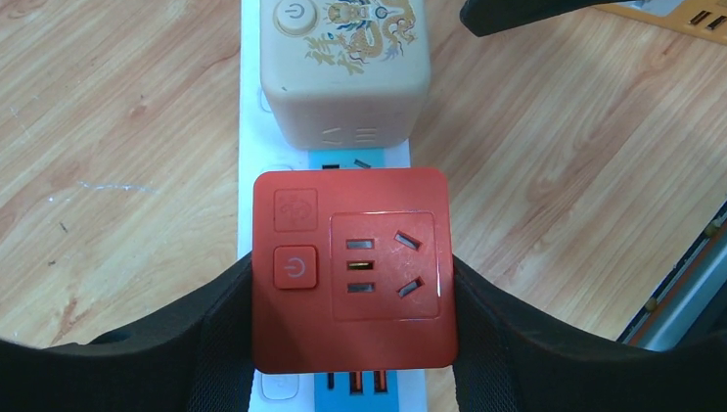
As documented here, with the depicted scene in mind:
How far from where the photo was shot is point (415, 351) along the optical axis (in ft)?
0.298

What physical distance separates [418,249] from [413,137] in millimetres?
115

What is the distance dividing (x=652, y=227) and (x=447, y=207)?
0.507 ft

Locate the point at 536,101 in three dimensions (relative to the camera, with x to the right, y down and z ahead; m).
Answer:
(0.094, -0.057, 0.230)

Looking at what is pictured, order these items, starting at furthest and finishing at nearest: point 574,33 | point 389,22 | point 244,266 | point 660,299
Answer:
point 574,33 > point 660,299 > point 389,22 > point 244,266

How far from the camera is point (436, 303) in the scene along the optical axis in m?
0.098

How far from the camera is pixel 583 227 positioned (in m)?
0.216

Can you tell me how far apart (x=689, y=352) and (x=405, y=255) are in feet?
0.284

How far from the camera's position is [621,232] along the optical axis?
0.216m

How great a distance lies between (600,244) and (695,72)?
11.5cm

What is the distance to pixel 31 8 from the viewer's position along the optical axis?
239mm

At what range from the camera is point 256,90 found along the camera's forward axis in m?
0.196

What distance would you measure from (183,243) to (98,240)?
4.4cm

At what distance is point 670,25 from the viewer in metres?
0.235

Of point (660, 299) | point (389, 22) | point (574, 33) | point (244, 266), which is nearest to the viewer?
point (244, 266)

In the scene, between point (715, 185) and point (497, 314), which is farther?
point (715, 185)

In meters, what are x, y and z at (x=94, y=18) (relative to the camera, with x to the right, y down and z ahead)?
(-0.154, -0.108, 0.238)

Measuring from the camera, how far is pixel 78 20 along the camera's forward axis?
238mm

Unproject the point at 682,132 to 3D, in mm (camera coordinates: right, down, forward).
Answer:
(172, -39, 227)

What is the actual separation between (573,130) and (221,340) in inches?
8.46

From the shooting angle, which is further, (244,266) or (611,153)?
(611,153)

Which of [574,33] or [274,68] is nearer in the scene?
[274,68]

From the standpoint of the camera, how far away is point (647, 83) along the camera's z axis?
0.232 meters
